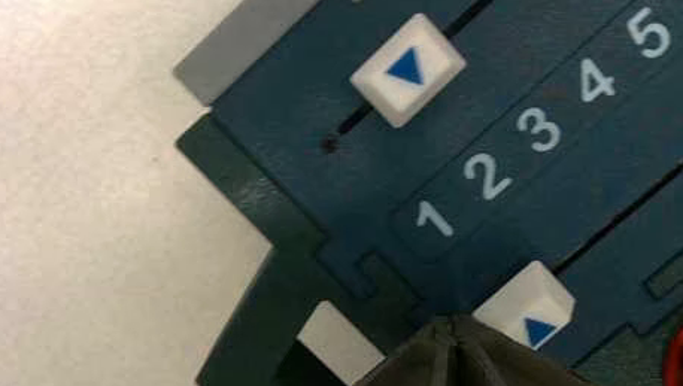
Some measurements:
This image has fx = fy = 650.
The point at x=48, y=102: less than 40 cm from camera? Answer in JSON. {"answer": true}
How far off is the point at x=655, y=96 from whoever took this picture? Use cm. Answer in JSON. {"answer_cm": 13.4}
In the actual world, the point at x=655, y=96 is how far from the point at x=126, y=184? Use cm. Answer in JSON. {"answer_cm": 17.5}
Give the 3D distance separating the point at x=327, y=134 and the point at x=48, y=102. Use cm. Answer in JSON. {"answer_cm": 13.4}
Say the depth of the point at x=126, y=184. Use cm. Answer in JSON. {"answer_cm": 23.5}
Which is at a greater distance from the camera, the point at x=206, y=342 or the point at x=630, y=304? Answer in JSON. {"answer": "point at x=206, y=342"}
